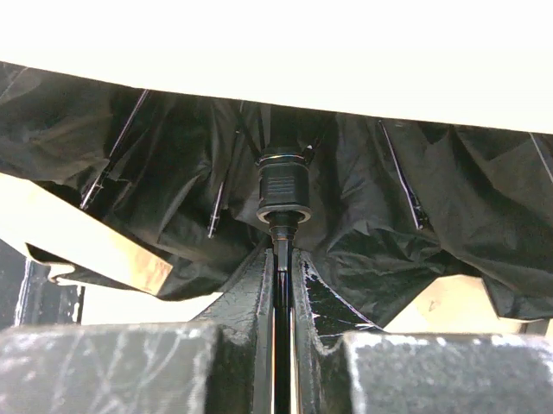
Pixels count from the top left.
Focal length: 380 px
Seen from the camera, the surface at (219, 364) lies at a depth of 33 mm.
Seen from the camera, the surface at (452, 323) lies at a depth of 323 mm.
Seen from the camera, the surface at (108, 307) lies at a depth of 386 mm.
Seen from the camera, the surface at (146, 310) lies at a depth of 378 mm.
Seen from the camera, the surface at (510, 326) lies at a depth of 313 mm.
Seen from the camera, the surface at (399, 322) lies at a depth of 331 mm.
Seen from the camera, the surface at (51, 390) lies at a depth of 31 mm.
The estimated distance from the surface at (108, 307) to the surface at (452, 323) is 333 mm.
